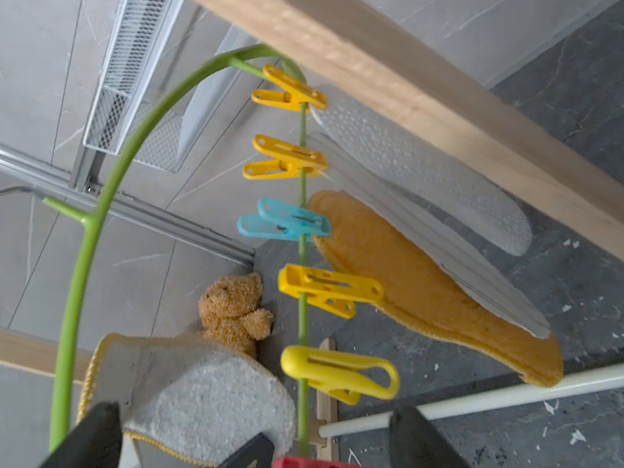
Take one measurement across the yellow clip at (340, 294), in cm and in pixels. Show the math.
Real span ~ 6.0 cm
Endpoints: (278, 283), (381, 302)
Apparent span = sqrt((381 - 278)**2 + (302 - 283)**2) = 105 px
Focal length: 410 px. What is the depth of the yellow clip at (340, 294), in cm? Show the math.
Distance from the camera = focal length * real span / apparent span = 410 * 6.0 / 105 = 23.4 cm
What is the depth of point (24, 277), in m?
0.763
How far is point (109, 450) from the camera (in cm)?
8.8
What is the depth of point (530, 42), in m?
0.461
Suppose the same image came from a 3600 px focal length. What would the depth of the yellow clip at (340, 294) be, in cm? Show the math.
Distance from the camera = focal length * real span / apparent span = 3600 * 6.0 / 105 = 205.7 cm
